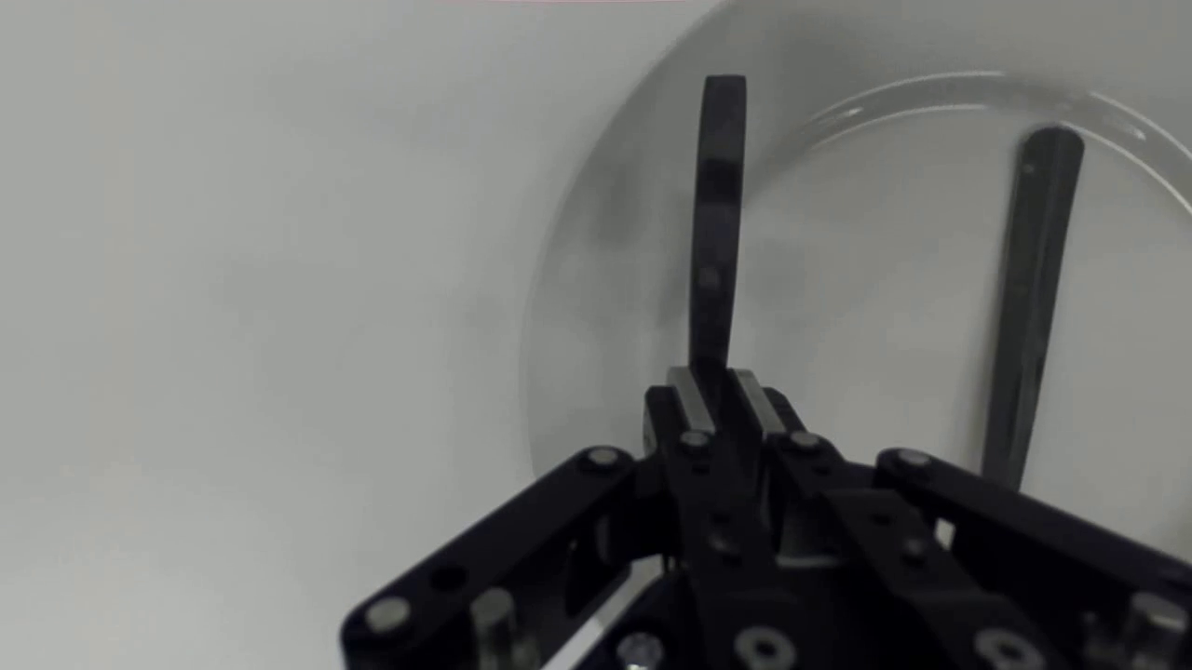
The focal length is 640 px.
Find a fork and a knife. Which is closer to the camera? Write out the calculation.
Fork: at (1027, 306), depth ~ 19.3 cm
Knife: at (717, 222), depth ~ 16.8 cm
Comparison: 16.8 < 19.3
Closer to the camera: knife
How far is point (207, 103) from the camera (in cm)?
21.7
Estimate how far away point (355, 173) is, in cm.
21.5
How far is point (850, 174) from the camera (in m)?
0.194
